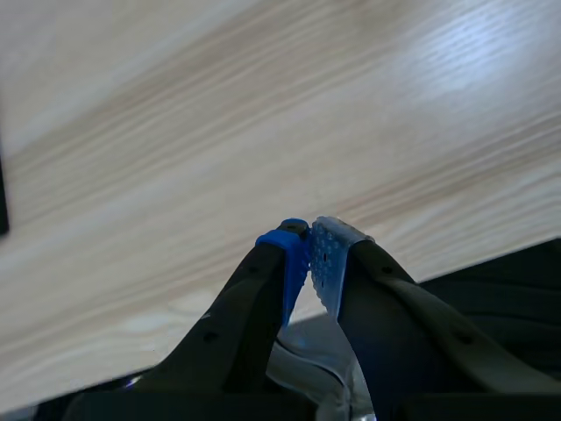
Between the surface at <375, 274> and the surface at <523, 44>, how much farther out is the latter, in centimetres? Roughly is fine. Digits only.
9
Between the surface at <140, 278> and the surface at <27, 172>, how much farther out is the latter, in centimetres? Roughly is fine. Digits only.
5
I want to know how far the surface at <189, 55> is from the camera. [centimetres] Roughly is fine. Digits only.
24
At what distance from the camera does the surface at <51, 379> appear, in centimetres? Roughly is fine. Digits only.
26
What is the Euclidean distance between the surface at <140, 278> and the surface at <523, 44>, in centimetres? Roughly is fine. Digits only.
26
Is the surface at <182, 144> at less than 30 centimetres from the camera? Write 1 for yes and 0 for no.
1
